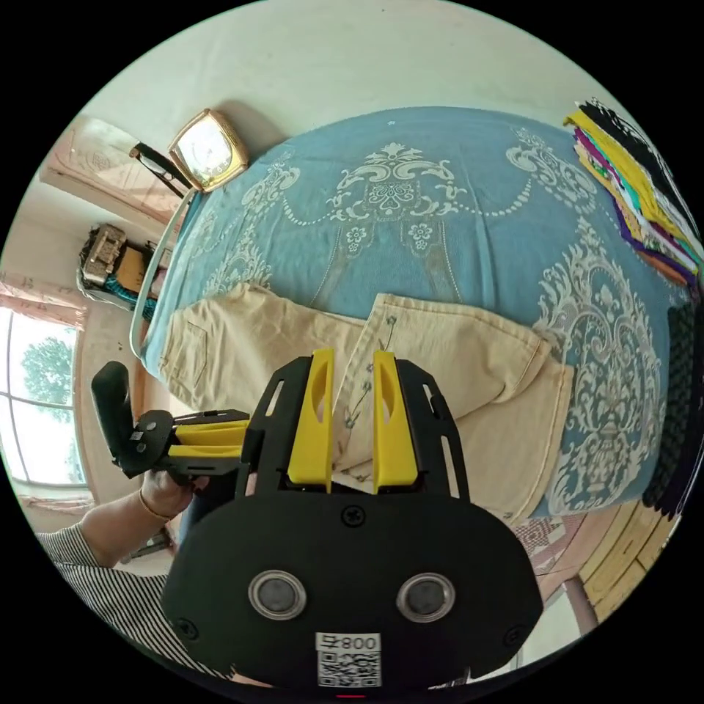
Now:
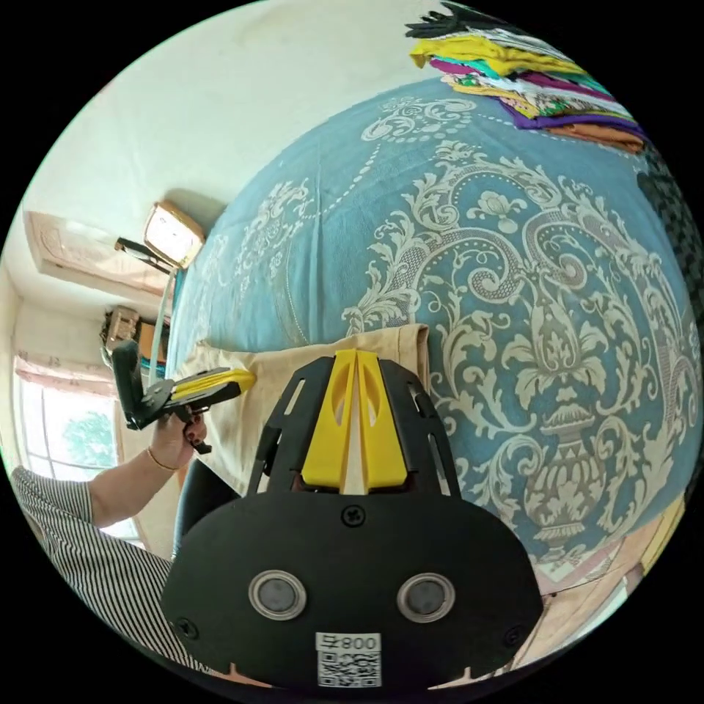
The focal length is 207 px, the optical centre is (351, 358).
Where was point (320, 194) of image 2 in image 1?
[474, 191]
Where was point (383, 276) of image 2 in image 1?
[550, 313]
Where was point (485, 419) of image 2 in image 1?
[584, 422]
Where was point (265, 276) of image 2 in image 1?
[404, 241]
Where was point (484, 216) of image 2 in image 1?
[602, 303]
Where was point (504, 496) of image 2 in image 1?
[582, 464]
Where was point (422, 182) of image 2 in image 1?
[574, 251]
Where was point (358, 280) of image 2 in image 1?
[533, 306]
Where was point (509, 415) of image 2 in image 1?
[593, 422]
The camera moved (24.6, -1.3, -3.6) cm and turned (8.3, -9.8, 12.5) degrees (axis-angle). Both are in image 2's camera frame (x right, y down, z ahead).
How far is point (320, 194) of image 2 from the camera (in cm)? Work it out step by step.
Match in image 1: (474, 191)
Lens distortion: too large to triangulate
Estimated depth ≈ 29.0 cm
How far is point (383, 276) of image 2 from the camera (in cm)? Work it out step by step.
Match in image 1: (550, 313)
Lens distortion: too large to triangulate
Estimated depth ≈ 19.3 cm
